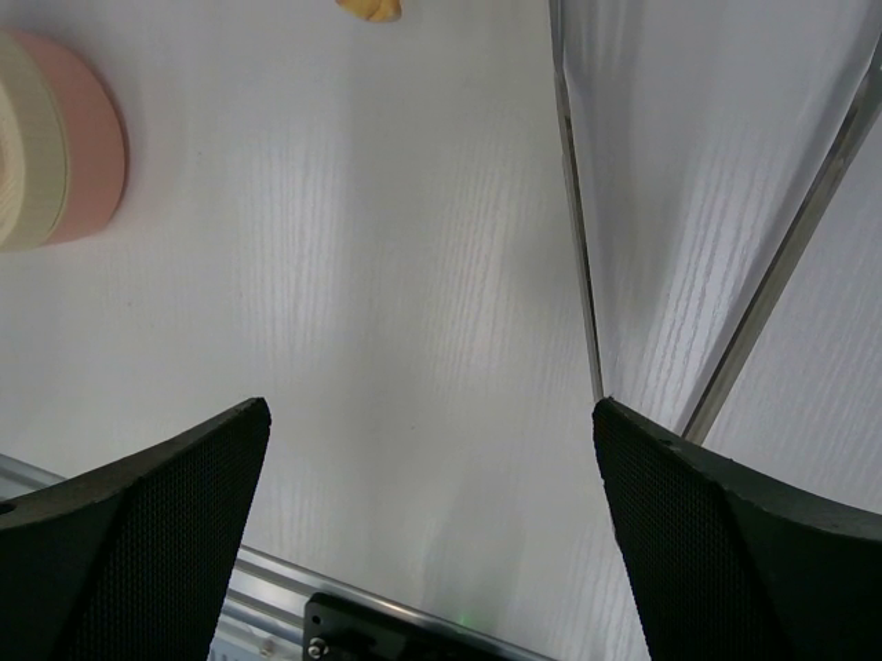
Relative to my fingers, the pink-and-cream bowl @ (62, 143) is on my left.
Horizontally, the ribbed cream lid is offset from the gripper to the left.
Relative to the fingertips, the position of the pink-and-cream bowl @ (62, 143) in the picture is higher.
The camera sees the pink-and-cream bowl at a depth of 26.5 centimetres.
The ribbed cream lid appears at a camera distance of 25.4 centimetres.
